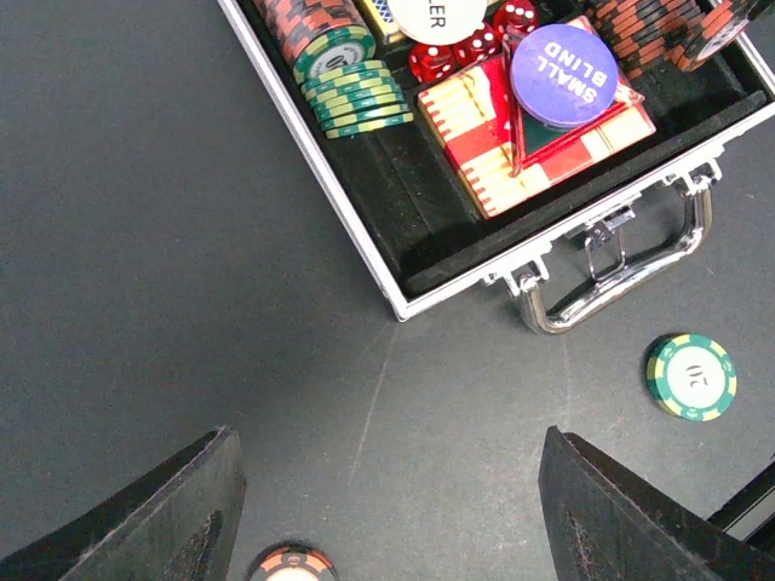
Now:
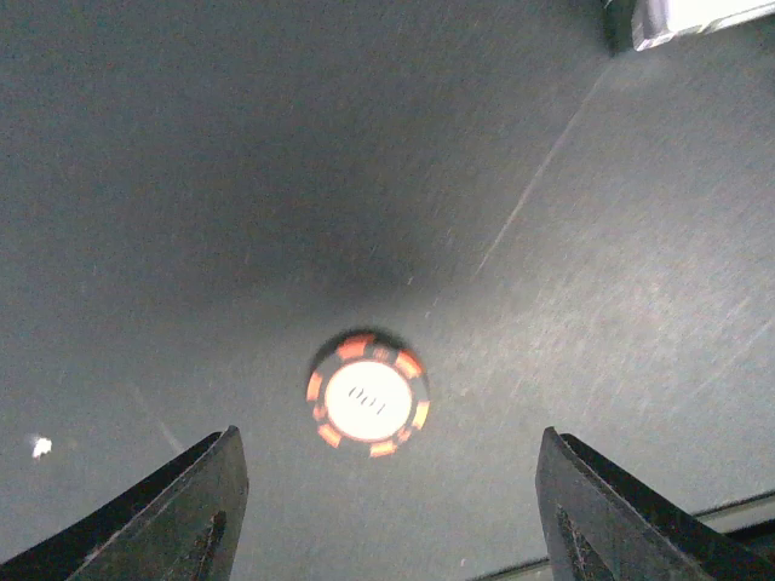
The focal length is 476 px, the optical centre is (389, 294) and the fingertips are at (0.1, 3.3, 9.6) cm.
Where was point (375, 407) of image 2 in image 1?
out of view
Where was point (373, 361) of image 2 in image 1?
[289, 567]
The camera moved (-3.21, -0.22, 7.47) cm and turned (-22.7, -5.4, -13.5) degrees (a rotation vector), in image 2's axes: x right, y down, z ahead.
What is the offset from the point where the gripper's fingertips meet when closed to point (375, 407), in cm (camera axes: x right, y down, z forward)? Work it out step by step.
Match in image 1: out of view, so can't triangulate
Estimated depth ≈ 15.5 cm
Right of the camera = (x − centre x) × depth ÷ focal length = (375 − 389) × 15.5 ÷ 476 = -0.5 cm
Down from the camera = (y − centre y) × depth ÷ focal length = (407 − 294) × 15.5 ÷ 476 = 3.7 cm
Offset = (right, down, depth) − fingertips = (-0.5, 3.7, 15.5) − (0.1, 3.3, 9.6) = (-0.6, 0.4, 5.9) cm
Between the fingers? no
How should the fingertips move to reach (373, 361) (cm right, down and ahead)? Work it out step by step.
Match in image 1: (289, 567)
Lens distortion: small
With the camera's turn undone = (289, 567) rotated by (22.7, 5.4, 13.5) degrees = (312, 332)
Shift in x = 312 − 373 = -61 px
Pixels from centre = 312 − 389 = -77 px
Depth = (focal length × move right − pixels from centre × move ahead) ÷ shift = (476 × (-3.21) − (-77) × 7.47) ÷ (-61) = (-1527.96 − (-575.19)) ÷ (-61) = -952.77 ÷ (-61) = 15.6 cm
Right of the camera = (x − centre x) × depth ÷ focal length = (373 − 389) × 15.6 ÷ 476 = -0.5 cm
Down from the camera = (y − centre y) × depth ÷ focal length = (361 − 294) × 15.6 ÷ 476 = 2.2 cm
Offset = (right, down, depth) − fingertips = (-0.5, 2.2, 15.6) − (0.1, 3.3, 9.6) = (-0.6, -1.1, 6.0) cm
Between the fingers? no
